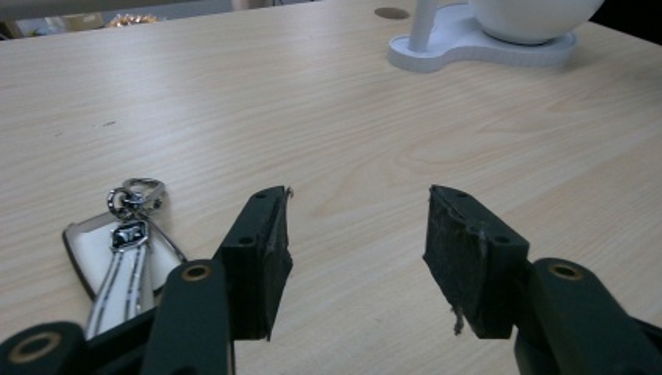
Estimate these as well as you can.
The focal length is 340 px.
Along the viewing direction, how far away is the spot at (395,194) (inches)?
It's roughly 8.5 inches from the lens.
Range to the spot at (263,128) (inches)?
Approximately 10.2 inches.
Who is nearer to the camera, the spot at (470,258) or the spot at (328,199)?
The spot at (470,258) is closer.
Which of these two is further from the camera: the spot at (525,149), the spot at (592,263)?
It's the spot at (525,149).
